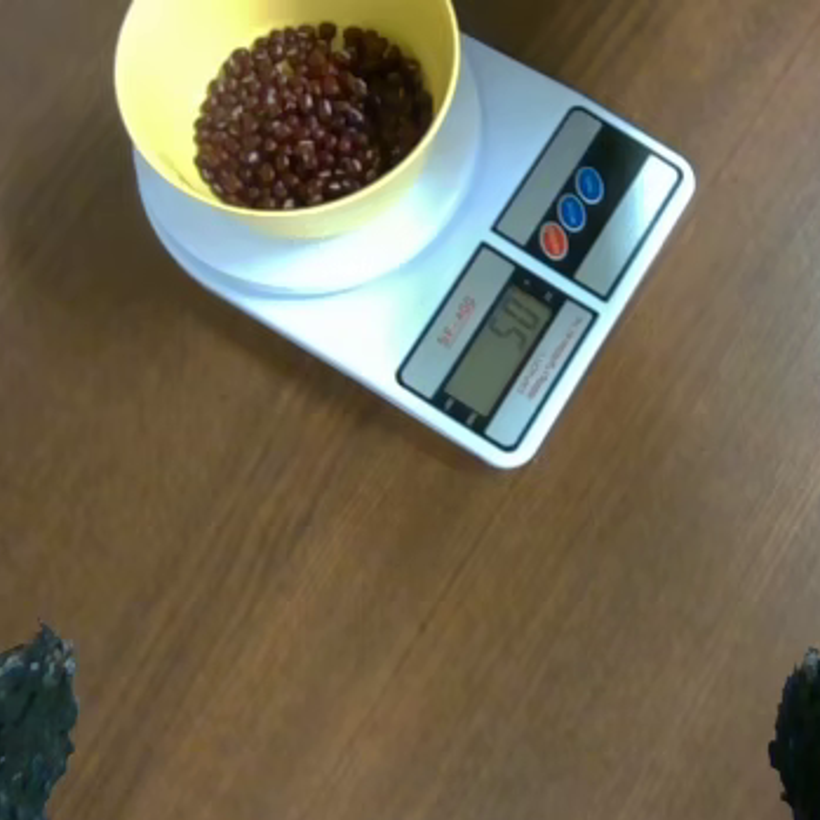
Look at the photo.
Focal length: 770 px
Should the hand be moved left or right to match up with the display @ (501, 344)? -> right
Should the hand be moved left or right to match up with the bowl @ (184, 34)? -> left
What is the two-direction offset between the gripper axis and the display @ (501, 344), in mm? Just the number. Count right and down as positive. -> 25, 33
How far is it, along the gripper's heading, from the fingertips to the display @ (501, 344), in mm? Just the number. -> 216
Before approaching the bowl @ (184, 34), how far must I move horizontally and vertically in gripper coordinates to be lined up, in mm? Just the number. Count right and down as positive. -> -95, -79
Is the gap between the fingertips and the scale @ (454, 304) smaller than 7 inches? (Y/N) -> N.
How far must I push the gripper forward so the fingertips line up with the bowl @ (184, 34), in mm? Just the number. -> 248
